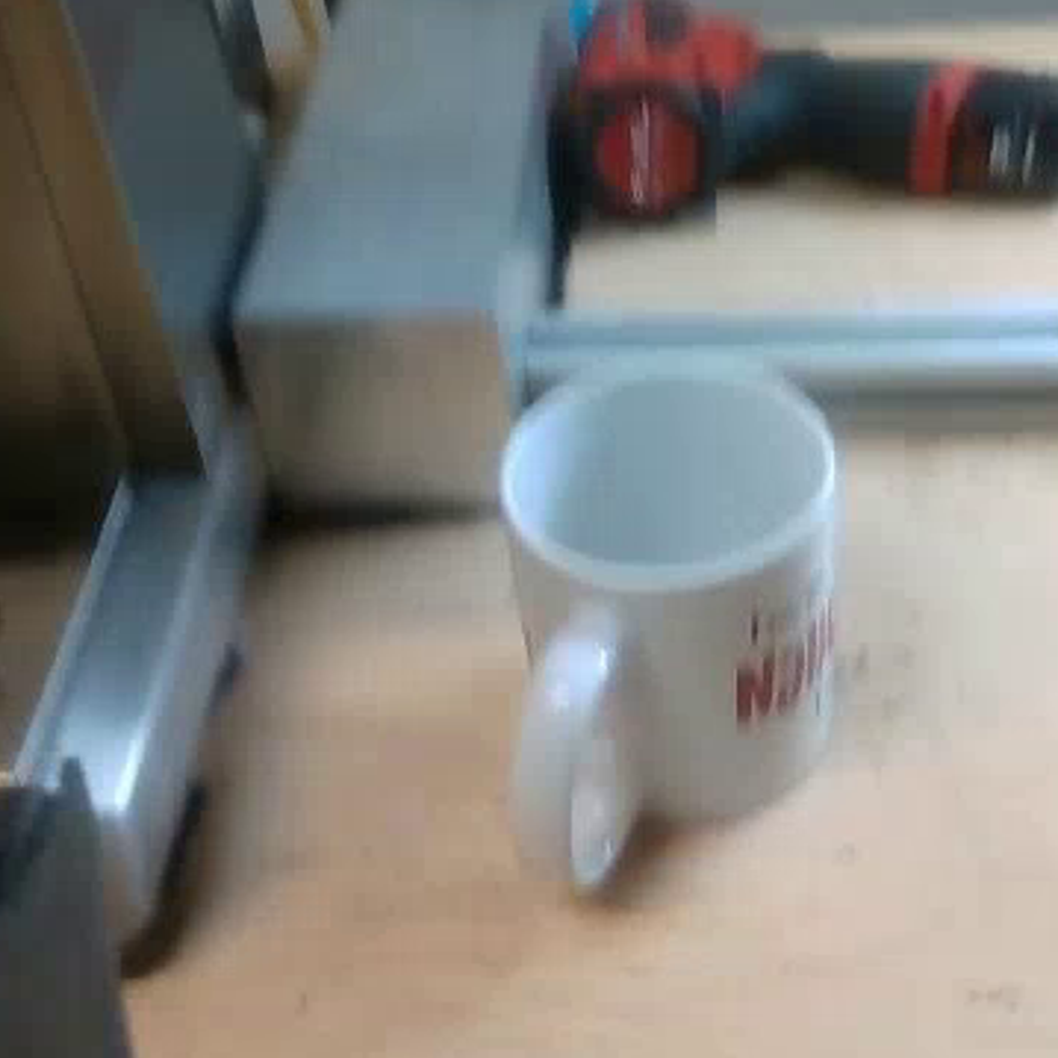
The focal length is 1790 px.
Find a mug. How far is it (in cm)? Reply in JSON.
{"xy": [670, 599], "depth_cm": 40.5}
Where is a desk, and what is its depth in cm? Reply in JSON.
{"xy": [1003, 953], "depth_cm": 43.3}
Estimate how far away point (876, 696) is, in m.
0.496
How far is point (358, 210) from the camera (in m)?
0.549
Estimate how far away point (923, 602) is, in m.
0.521
